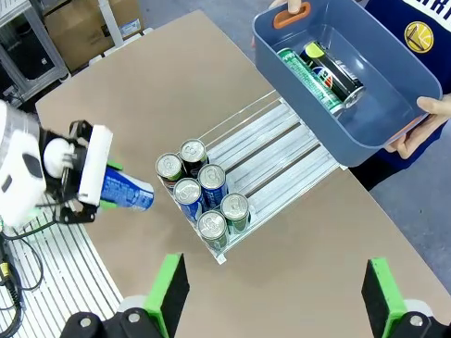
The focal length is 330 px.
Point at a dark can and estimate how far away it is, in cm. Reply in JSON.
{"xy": [193, 153], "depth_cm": 64.2}
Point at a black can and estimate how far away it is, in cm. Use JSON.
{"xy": [332, 72], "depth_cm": 53.5}
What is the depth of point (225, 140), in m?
0.795
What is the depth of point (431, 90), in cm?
48.8
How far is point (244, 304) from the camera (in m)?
0.659
